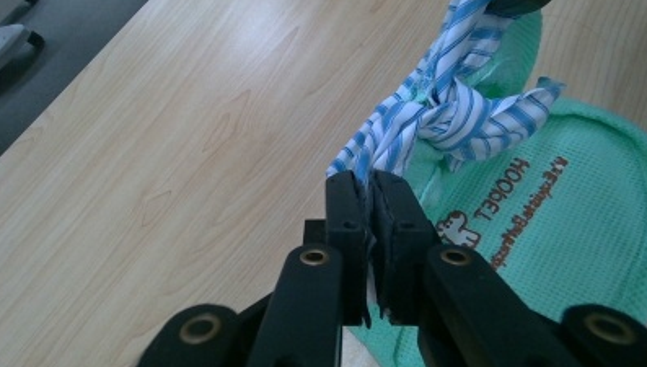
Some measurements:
closer to camera (the pouch at (567, 222) vs the striped cloth at (404, 128)) - the striped cloth
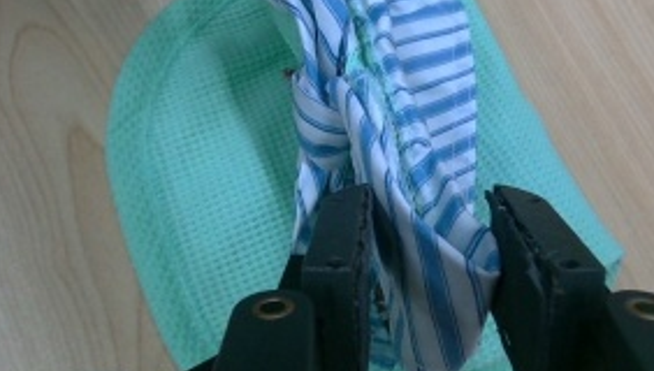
closer to camera (pixel (471, 309) vs the folded green waffle-weave towel at (200, 170)) - pixel (471, 309)
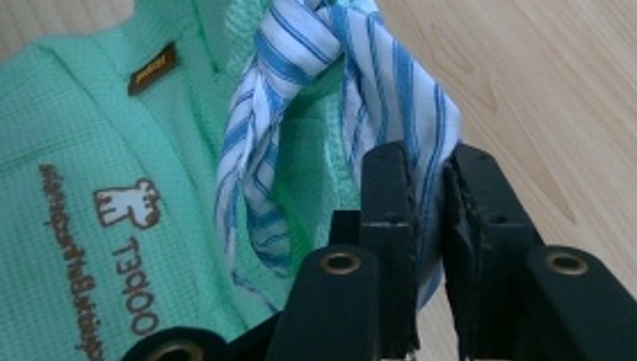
closer to camera (pixel (476, 101) vs the ribbon at (402, 108)) - the ribbon at (402, 108)
